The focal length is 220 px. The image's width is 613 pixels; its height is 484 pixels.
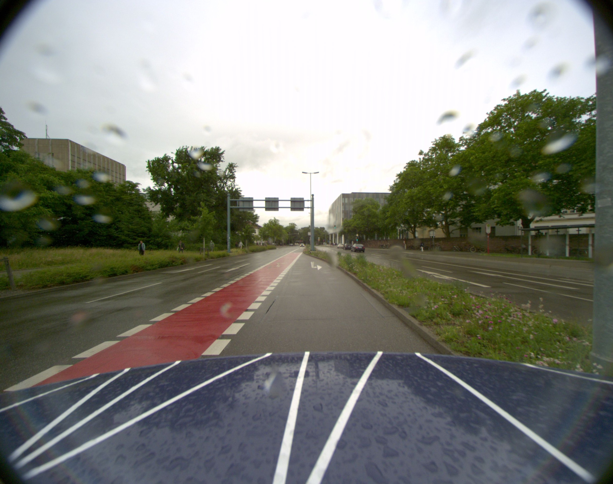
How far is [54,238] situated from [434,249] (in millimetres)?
51662

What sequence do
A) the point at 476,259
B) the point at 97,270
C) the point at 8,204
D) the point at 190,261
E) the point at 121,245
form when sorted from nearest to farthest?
the point at 8,204 → the point at 97,270 → the point at 190,261 → the point at 476,259 → the point at 121,245

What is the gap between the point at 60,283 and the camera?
8438mm

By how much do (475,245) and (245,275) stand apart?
32846mm

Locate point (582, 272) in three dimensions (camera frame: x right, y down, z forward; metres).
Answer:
(15.29, 1.55, 12.00)

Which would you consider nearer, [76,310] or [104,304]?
[76,310]

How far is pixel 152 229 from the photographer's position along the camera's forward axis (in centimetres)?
2599

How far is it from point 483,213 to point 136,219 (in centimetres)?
4039

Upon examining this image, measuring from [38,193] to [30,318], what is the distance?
4.87m

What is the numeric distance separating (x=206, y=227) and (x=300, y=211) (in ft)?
38.8

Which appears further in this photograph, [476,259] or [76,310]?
[476,259]

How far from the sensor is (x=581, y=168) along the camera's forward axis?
16.9m

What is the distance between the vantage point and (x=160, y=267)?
1374cm

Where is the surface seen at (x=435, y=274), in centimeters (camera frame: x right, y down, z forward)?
(652, 153, 1093)

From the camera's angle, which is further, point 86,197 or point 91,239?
point 86,197

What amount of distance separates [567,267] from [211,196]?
1533 inches

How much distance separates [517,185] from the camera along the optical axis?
20318mm

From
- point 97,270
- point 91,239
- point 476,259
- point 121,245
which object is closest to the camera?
point 97,270

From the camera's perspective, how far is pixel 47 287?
794cm

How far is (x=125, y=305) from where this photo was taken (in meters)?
6.37

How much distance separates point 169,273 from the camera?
12956mm

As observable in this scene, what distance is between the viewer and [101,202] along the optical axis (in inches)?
1095

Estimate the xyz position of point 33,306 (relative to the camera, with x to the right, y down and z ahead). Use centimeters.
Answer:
(-821, 186, 644)
